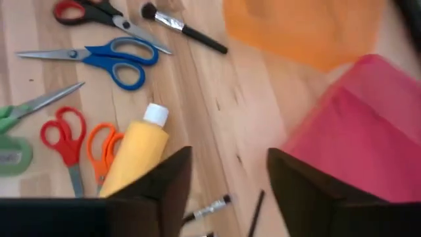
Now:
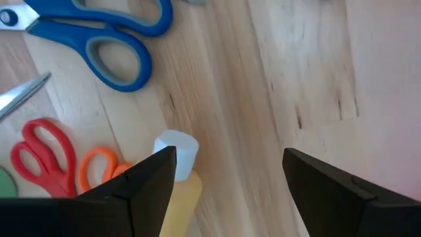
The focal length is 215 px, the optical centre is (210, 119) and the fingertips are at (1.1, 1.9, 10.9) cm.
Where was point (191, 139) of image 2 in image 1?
[165, 108]
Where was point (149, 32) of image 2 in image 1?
[146, 62]
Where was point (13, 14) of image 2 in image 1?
[76, 52]
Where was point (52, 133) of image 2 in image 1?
[76, 115]
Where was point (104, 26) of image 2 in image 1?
[123, 59]
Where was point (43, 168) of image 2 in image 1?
[62, 137]
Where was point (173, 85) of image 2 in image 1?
[154, 89]
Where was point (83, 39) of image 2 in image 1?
[111, 64]
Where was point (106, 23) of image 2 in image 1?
[124, 58]
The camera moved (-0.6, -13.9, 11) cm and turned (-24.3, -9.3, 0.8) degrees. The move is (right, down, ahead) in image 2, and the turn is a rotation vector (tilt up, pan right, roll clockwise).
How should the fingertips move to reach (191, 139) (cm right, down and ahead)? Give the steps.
Same point in image 1: (165, 108)
Lens distortion: small
Corrected for the turn = (165, 108) rotated by (24.3, 9.3, -0.8) degrees = (197, 10)
Parallax in y = 10 - 139 = -129 px
Pixels from centre = 10 - 119 = -109 px
Depth = (focal length · move down - pixels from centre · move ahead) / parallax = (215 · (-13.9) - (-109) · 11) / (-129) = (-2988.5 - (-1199)) / (-129) = -1789.5 / (-129) = 13.9 cm
Right of the camera = (x - centre x) · depth / focal length = (191 - 210) · 13.9 / 215 = -1.2 cm
Down from the camera = (y - centre y) · depth / focal length = (139 - 119) · 13.9 / 215 = 1.3 cm
From the fingertips = (right, down, depth) - fingertips = (-1.2, 1.3, 13.9) - (1.1, 1.9, 10.9) = (-2.3, -0.6, 3.0) cm
Between the fingers? no
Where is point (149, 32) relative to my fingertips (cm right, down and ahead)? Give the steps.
Same point in image 1: (146, 62)
Lens distortion: small
Corrected for the turn = (146, 62) rotated by (24.3, 9.3, -0.8) degrees = (171, -50)
Parallax in y = -50 - 32 = -82 px
Pixels from centre = -50 - 119 = -169 px
Depth = (focal length · move down - pixels from centre · move ahead) / parallax = (215 · (-13.9) - (-169) · 11) / (-82) = (-2988.5 - (-1859)) / (-82) = -1129.5 / (-82) = 13.8 cm
Right of the camera = (x - centre x) · depth / focal length = (149 - 210) · 13.8 / 215 = -3.9 cm
Down from the camera = (y - centre y) · depth / focal length = (32 - 119) · 13.8 / 215 = -5.6 cm
From the fingertips = (right, down, depth) - fingertips = (-3.9, -5.6, 13.8) - (1.1, 1.9, 10.9) = (-5.0, -7.5, 2.9) cm
Between the fingers? no
